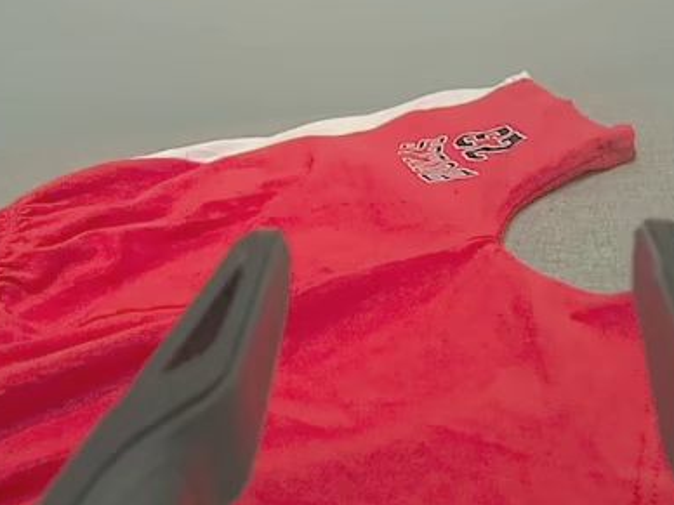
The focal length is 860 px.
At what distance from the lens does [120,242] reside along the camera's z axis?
1.238 ft

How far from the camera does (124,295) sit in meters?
0.360

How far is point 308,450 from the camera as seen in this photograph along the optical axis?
0.263m

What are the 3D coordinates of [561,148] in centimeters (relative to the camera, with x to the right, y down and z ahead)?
(9.9, -4.6, 37.0)

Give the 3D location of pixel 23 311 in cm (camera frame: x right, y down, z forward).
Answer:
(-12.1, 2.2, 35.6)

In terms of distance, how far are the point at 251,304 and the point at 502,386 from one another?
0.181 m

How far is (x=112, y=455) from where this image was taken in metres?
0.079

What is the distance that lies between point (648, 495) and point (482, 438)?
0.049m

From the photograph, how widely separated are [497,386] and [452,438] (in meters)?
0.024

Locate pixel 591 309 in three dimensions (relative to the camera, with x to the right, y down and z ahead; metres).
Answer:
(0.085, 0.020, 0.282)

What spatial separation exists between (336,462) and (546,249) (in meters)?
0.126

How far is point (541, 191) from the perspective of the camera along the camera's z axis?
361mm

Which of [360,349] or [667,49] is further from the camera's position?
[667,49]

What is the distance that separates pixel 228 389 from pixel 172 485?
1.1cm

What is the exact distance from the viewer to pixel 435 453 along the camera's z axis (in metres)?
0.249

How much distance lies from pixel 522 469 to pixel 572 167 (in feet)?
0.545

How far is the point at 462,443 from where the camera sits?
24.9 centimetres

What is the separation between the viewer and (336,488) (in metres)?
0.251

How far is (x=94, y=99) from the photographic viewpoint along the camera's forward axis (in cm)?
92.8
